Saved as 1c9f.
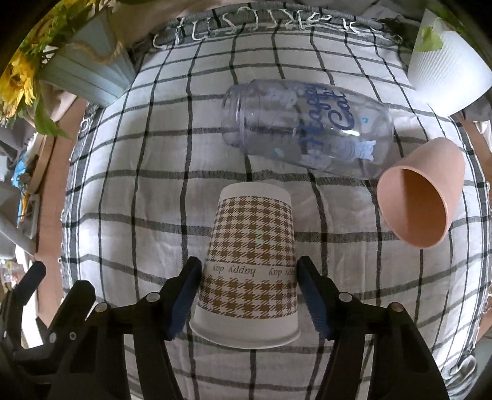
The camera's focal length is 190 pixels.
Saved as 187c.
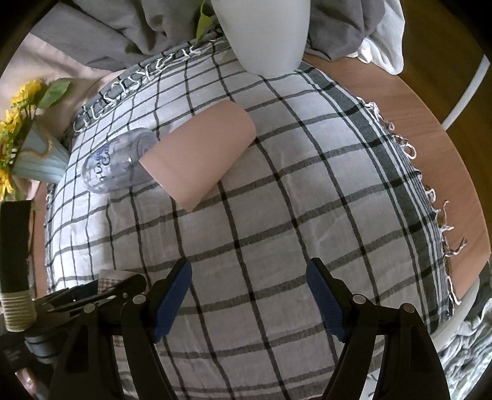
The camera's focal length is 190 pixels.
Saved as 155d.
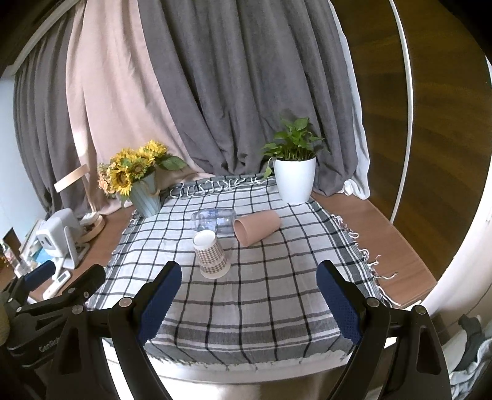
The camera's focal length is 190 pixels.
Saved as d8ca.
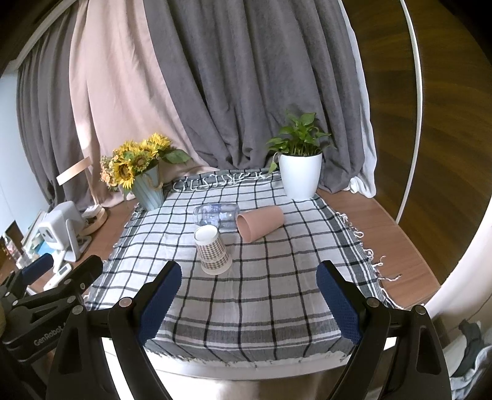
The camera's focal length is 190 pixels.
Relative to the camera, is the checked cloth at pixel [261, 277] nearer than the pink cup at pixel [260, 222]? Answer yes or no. Yes
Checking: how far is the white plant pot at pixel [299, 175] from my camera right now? Roughly 22 inches
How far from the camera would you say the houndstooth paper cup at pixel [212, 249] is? Roughly 14 inches
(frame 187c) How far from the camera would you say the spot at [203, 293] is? Roughly 7 inches
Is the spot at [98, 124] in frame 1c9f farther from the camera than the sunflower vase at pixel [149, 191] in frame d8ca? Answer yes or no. No
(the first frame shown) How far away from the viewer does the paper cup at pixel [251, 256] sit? Roughly 4 inches
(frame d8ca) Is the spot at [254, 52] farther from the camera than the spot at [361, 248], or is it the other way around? The spot at [254, 52]
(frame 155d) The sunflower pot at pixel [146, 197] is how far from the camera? Roughly 25 inches
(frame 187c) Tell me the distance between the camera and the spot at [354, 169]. Roughly 7 inches
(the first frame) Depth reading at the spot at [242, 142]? Roughly 5 inches
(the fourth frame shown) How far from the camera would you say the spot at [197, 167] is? Roughly 31 inches
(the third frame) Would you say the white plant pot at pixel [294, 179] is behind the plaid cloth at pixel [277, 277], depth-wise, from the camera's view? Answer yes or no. Yes
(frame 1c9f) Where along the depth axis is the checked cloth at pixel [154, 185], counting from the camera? Roughly 7 inches
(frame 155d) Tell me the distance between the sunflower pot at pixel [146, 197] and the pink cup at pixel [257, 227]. Roughly 17 inches
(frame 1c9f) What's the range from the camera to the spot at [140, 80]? Roughly 9 inches
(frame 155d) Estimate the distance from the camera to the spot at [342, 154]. Roughly 22 inches
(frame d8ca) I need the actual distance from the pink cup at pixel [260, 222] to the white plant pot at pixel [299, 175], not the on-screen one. Roughly 8 inches
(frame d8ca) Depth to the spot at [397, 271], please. Roughly 13 inches
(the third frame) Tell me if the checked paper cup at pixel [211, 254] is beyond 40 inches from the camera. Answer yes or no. No
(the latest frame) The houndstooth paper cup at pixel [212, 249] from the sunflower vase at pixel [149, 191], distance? Roughly 16 inches
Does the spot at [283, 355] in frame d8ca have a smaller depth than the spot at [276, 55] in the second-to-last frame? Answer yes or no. Yes
